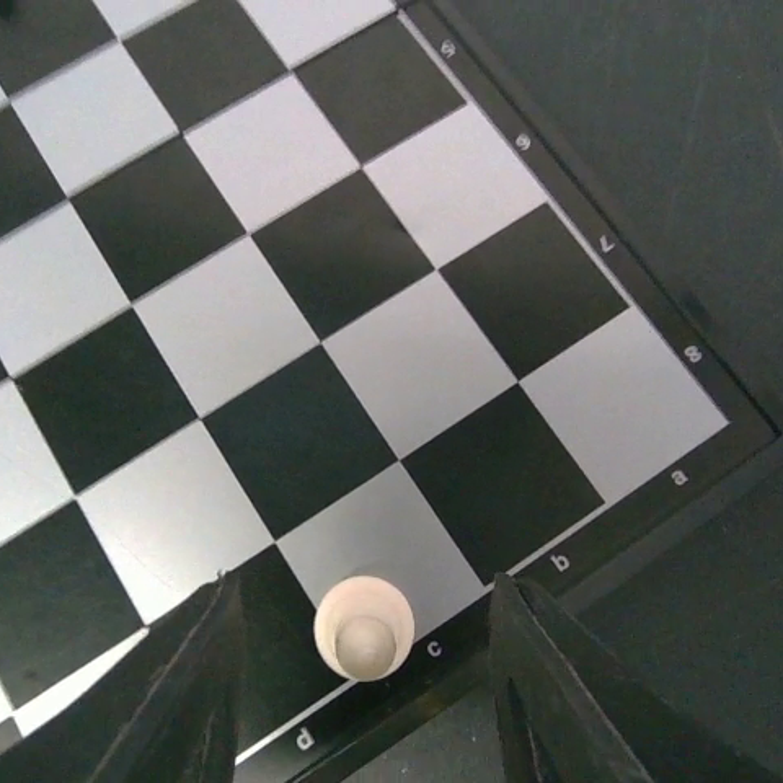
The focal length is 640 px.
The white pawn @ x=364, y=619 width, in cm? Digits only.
2.0

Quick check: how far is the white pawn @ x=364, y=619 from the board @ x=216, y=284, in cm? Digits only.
8.0

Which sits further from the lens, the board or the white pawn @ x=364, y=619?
board

